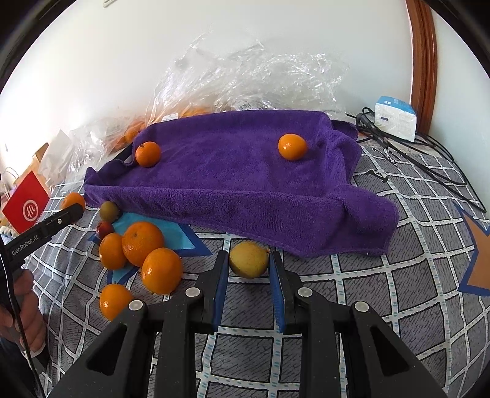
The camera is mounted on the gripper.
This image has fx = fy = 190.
Q: Which side of the small red fruit near column 104, row 228 would I tap, right or left as seen in the image, to move it farther from the greenish fruit near column 249, row 259?
A: right
Q: A time-of-flight sensor at the camera times light round trips. Which gives the shorter round trip: the greenish fruit near column 249, row 259 or the small red fruit near column 104, row 228?
A: the greenish fruit
Q: In which direction, rightward or leftward from the camera, would a sideways sweep of the greenish fruit near column 249, row 259 bring it into contact with the small red fruit near column 104, row 228?
A: leftward
Q: Suppose scene points in front of the lens get negative z values. Which object's z is the maximum of the two, the small red fruit near column 104, row 228 or the greenish fruit near column 249, row 259?
A: the greenish fruit
